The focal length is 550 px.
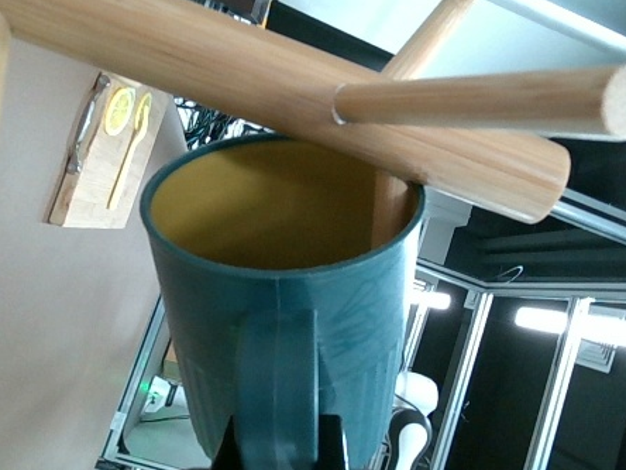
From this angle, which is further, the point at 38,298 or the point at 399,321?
the point at 38,298

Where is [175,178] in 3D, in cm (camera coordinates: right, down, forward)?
(-3.9, -1.6, 15.7)

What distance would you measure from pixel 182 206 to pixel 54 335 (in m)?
0.74

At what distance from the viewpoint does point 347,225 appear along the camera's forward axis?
173 mm

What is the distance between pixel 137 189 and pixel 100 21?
32.76 inches

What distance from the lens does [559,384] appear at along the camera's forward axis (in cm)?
154.7

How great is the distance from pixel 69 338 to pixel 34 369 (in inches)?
5.57

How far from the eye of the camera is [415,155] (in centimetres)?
14.0

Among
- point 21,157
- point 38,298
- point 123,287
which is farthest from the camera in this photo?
point 123,287

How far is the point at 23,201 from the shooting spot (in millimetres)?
529

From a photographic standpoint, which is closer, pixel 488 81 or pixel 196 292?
pixel 488 81

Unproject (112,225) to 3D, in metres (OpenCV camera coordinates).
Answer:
(-0.308, -0.015, 0.839)

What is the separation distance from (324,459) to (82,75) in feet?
1.78

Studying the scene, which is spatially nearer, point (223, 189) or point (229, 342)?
point (229, 342)

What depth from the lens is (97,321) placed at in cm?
107.5

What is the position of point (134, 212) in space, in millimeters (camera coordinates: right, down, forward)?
(-341, -43, 1047)

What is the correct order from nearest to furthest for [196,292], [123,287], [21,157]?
[196,292] → [21,157] → [123,287]

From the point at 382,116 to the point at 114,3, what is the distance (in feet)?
0.25

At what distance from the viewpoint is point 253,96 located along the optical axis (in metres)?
0.15

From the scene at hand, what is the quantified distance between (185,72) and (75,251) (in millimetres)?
685

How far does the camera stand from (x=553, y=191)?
147 mm

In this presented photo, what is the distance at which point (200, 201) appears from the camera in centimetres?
16.6

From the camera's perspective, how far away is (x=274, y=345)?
0.371 ft
